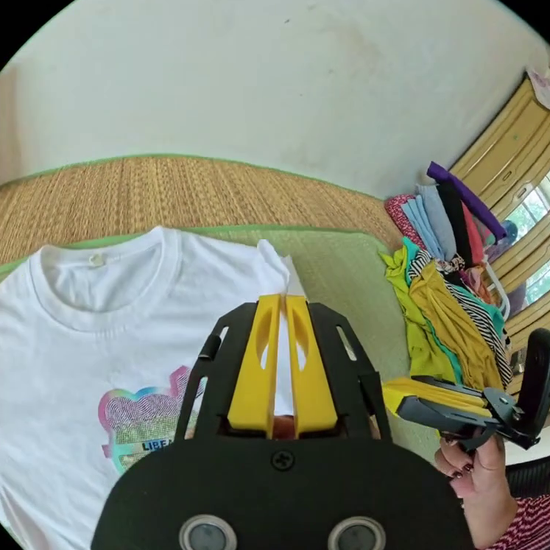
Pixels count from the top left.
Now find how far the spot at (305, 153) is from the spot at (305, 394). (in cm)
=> About 74 cm
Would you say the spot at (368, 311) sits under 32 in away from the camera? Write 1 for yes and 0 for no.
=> 1
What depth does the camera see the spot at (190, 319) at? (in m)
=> About 0.24 m
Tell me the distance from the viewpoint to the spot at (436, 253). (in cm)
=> About 74 cm
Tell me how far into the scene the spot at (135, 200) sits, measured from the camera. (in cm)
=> About 33 cm
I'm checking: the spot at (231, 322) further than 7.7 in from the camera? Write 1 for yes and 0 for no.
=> 0
